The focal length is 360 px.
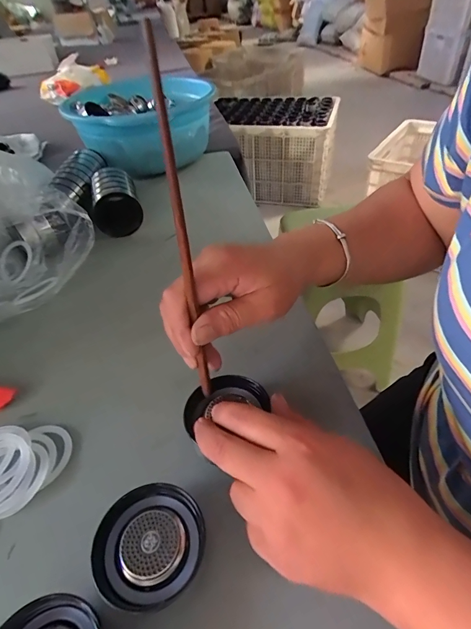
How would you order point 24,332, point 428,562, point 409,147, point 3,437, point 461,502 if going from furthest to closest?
point 409,147 → point 24,332 → point 3,437 → point 461,502 → point 428,562

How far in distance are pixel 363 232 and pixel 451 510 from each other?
0.793 ft

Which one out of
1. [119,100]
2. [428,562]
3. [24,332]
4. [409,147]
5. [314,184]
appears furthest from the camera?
[314,184]

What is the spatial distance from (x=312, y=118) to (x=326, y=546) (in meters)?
2.01

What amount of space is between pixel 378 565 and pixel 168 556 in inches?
4.69

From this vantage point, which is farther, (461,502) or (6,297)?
(6,297)

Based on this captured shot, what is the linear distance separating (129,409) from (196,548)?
139mm

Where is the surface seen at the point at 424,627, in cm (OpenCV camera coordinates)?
(9.3, 15.4, 18.0)

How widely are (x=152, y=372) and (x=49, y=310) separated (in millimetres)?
178

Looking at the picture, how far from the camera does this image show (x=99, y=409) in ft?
1.09

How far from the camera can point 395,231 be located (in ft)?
1.20

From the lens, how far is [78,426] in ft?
1.06

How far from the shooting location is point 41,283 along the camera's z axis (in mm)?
464

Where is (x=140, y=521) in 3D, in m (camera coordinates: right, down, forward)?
(-0.060, 0.132, 0.233)

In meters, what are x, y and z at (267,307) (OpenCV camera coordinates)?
(0.023, -0.005, 0.265)

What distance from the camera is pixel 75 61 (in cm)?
127.2

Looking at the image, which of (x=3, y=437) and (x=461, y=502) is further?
(x=3, y=437)

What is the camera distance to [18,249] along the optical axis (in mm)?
482

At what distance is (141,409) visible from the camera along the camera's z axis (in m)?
0.33

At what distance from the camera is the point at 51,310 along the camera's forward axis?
0.44 meters

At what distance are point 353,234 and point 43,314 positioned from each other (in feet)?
1.18

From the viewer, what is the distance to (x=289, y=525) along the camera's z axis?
0.643 ft

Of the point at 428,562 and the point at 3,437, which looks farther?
the point at 3,437
